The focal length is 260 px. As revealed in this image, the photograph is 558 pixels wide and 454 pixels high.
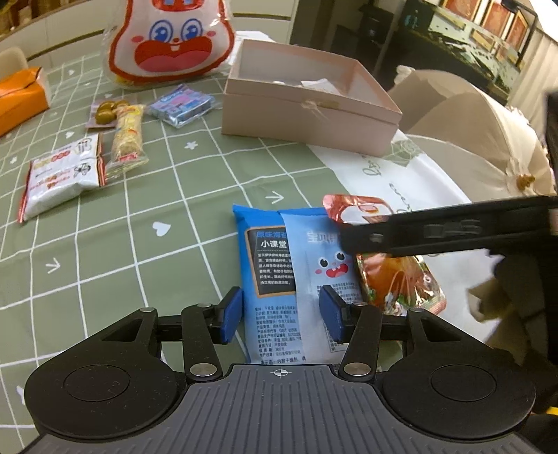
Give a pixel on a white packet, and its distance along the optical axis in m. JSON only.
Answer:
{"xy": [59, 174], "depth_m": 0.180}

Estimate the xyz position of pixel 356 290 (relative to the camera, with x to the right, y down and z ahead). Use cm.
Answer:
(4.8, 3.7, 15.4)

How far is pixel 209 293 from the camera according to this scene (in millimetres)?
166

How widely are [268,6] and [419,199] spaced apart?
4.338 ft

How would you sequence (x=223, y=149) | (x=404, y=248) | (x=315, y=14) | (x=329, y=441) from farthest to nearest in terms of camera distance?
(x=315, y=14) > (x=223, y=149) > (x=404, y=248) > (x=329, y=441)

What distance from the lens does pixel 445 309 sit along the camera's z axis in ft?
0.618

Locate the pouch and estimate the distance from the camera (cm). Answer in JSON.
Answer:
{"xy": [398, 283], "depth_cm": 15.1}

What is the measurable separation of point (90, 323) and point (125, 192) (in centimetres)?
11.9

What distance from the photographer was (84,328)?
129mm

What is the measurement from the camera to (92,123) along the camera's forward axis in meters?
0.254

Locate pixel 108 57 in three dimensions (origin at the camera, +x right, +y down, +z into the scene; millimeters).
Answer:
(-243, -246, 249)

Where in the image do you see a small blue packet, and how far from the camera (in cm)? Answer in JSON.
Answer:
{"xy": [180, 105], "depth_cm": 27.7}

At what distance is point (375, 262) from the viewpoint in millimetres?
153

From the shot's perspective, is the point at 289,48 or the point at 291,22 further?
the point at 291,22

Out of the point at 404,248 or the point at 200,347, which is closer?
the point at 200,347

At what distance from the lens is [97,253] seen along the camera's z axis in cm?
16.4

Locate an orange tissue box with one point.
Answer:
(16, 101)

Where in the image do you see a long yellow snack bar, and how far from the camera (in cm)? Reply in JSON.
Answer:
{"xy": [127, 139], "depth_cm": 21.3}

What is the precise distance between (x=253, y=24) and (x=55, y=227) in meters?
1.349

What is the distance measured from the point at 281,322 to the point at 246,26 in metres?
1.404

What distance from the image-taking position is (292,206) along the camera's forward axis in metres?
0.224

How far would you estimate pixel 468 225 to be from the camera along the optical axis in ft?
0.285

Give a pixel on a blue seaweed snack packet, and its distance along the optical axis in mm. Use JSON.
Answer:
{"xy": [279, 280], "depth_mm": 147}
